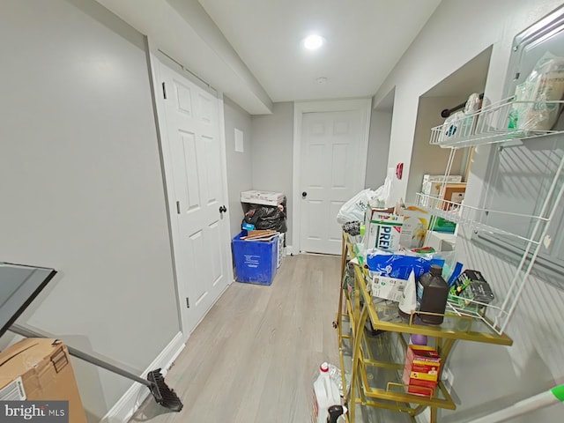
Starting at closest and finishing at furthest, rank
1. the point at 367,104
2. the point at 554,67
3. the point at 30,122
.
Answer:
the point at 554,67 < the point at 30,122 < the point at 367,104

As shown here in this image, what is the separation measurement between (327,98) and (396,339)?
274cm

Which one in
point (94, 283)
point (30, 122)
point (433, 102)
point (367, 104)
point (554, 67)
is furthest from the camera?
point (367, 104)

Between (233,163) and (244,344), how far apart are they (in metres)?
1.90

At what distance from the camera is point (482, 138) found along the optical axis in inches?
28.2

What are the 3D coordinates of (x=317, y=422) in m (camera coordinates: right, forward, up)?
(0.19, 1.08, -1.11)

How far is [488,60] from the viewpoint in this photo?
879 millimetres

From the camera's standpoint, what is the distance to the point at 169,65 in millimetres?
1418

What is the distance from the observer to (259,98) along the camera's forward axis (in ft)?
7.60

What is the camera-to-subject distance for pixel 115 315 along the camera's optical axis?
3.57ft

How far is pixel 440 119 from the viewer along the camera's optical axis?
135 centimetres

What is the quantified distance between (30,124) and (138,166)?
0.47 meters

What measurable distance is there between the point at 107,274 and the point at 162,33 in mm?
1384

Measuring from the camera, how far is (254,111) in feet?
9.25

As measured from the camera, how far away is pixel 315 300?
2.22 metres

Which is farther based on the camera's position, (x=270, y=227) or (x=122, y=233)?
(x=270, y=227)

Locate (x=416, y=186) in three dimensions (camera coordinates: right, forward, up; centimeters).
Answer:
(96, 146, 18)

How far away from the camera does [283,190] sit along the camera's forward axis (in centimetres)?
315

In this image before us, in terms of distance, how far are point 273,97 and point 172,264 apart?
2.36 metres

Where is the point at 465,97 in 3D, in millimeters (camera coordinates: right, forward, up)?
(1140, 1271, 708)

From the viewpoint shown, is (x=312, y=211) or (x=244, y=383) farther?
(x=312, y=211)

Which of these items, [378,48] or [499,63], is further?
[378,48]

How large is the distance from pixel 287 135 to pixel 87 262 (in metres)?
2.61
